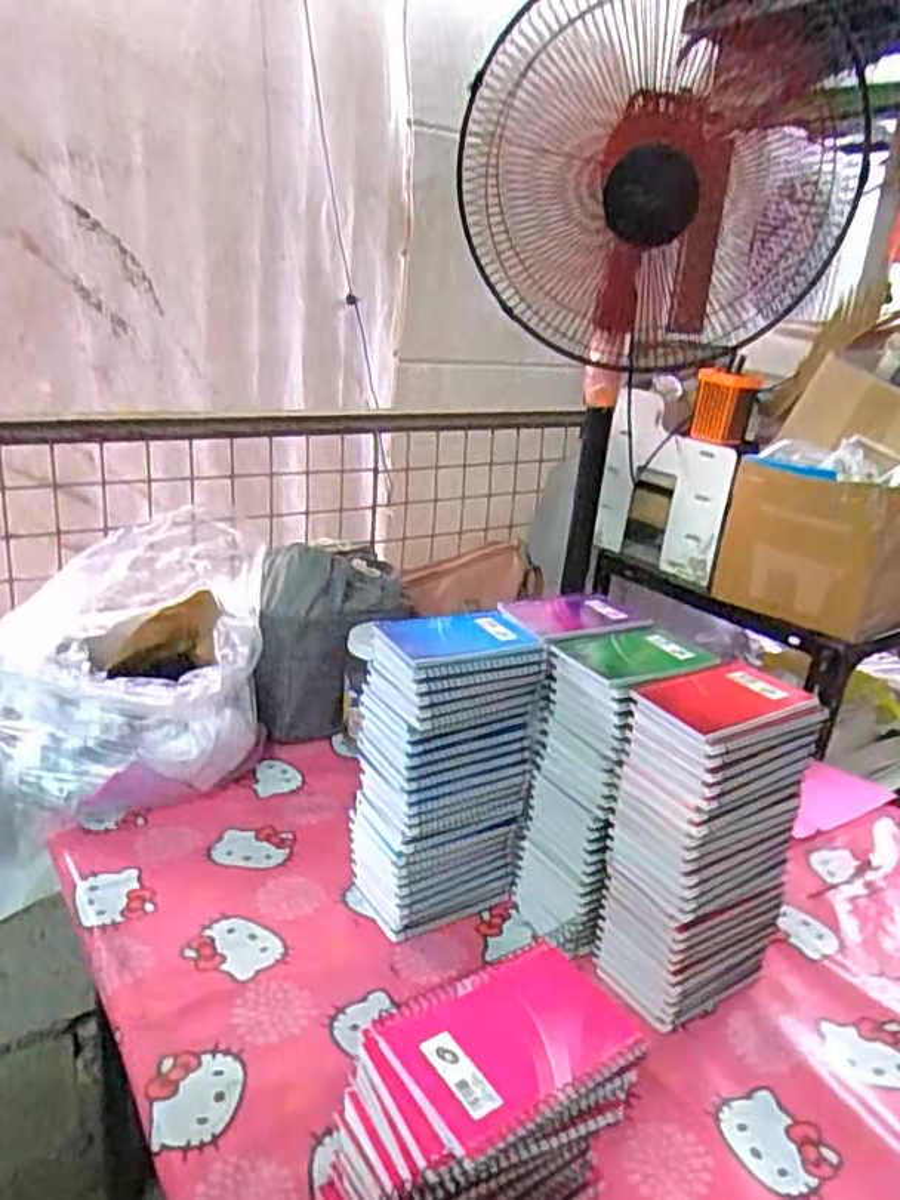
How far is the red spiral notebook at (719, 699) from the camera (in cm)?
70.9
